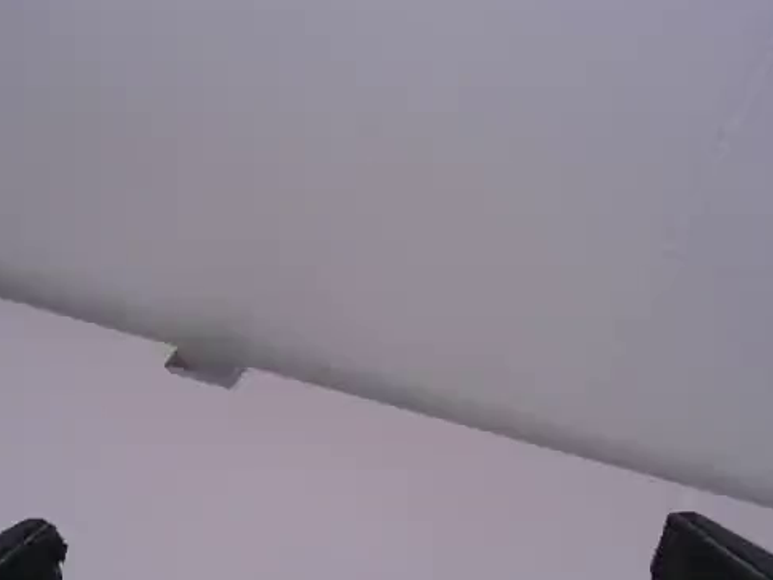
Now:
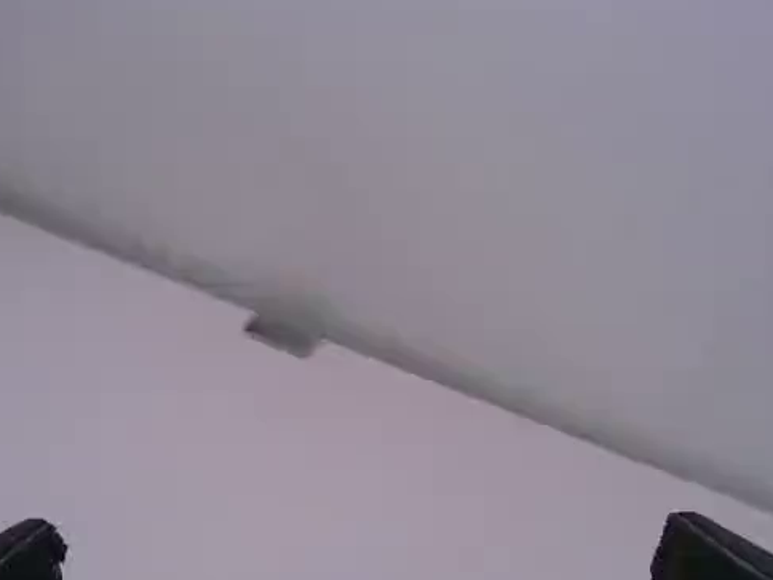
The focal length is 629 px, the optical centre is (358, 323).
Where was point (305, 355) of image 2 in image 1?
[232, 385]
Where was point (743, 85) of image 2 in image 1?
[613, 94]
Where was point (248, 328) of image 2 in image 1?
[170, 363]
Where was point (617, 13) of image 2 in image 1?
[491, 33]
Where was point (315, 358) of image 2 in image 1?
[243, 387]
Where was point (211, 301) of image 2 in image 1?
[132, 340]
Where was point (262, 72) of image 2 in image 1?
[160, 109]
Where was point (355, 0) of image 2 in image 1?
[243, 34]
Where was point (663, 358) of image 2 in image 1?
[576, 355]
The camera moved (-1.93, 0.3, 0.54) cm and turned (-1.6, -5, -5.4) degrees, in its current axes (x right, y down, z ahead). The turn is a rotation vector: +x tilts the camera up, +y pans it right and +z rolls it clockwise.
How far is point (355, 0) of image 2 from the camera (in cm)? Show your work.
Same point in image 1: (243, 34)
Lens distortion: small
Corrected for the turn = (243, 34) rotated by (1.6, 5, 5.4) degrees = (326, 9)
Parallax in x = 326 - 355 = -29 px
Pixels from centre = 326 - 358 = -32 px
Depth = (focal length * move right - pixels from centre * move ahead) / parallax = (629 * (-1.93) - (-32) * 0.54) / (-29) = (-1213.97 - (-17.28)) / (-29) = -1196.69 / (-29) = 41.3 cm
